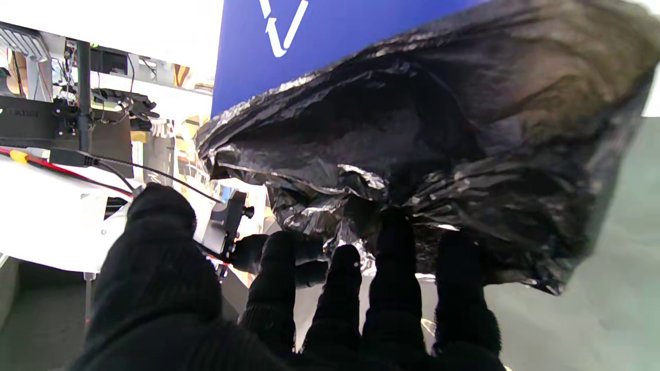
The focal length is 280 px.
Estimate the distance from the camera to the surface at column 71, row 332. About 321.2 centimetres
Judging from the image, how far is the surface at column 617, row 320 from the surface at column 625, row 252? About 9.6 centimetres
whats closer to the camera the surface at column 638, row 174 or the surface at column 100, row 26 The surface at column 638, row 174
Can you tell how far the surface at column 617, row 320 is from the camera? About 38.5 centimetres
Quick check: how far is the surface at column 626, row 220 from the surface at column 71, row 332? About 464.2 centimetres
